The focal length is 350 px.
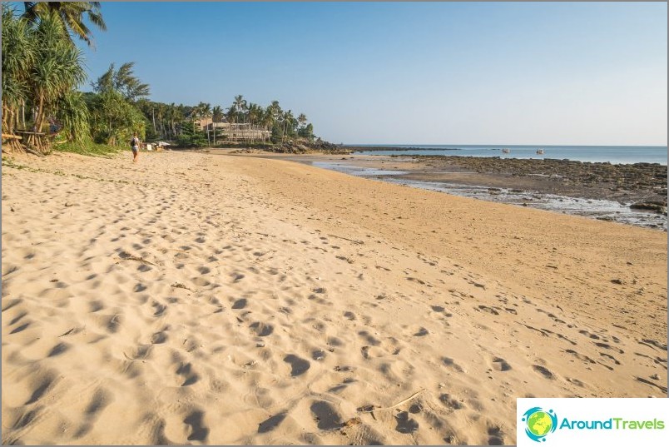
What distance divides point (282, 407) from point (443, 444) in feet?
3.51

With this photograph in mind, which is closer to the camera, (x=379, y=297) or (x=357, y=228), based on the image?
(x=379, y=297)

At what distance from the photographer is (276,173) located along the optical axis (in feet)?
73.9

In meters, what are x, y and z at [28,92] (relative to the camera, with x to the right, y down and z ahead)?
(-13.52, -5.77, 15.42)

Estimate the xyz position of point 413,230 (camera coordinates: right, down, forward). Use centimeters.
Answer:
(215, 20, 945)

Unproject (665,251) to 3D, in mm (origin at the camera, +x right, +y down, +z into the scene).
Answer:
(8354, 715, 8812)

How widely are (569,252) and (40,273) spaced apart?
9.94 m

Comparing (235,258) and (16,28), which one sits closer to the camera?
(235,258)

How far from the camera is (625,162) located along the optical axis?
174 ft

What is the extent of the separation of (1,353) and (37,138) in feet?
55.4

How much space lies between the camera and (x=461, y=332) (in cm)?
382

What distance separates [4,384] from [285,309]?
2.22 meters

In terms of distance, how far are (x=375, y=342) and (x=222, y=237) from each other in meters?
3.72

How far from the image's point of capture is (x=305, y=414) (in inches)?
90.3

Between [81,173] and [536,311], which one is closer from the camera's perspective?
[536,311]

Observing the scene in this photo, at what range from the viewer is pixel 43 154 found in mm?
14734

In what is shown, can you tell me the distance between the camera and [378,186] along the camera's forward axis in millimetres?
20047

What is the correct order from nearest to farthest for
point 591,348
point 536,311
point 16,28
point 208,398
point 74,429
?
point 74,429, point 208,398, point 591,348, point 536,311, point 16,28

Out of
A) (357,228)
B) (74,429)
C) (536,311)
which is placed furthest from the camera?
(357,228)

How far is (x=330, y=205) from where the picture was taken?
1234 cm

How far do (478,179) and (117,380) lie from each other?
29282 millimetres

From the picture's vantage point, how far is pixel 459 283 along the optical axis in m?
5.67

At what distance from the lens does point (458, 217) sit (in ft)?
38.8
